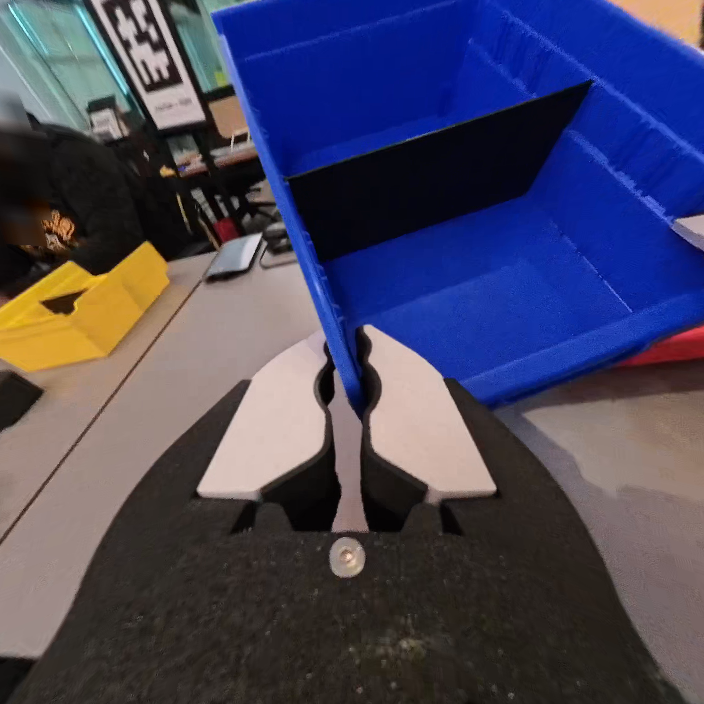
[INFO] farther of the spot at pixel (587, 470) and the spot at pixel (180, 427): The spot at pixel (180, 427)
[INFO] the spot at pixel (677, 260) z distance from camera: 16.8 cm
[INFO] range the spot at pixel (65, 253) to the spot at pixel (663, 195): 129.3 cm
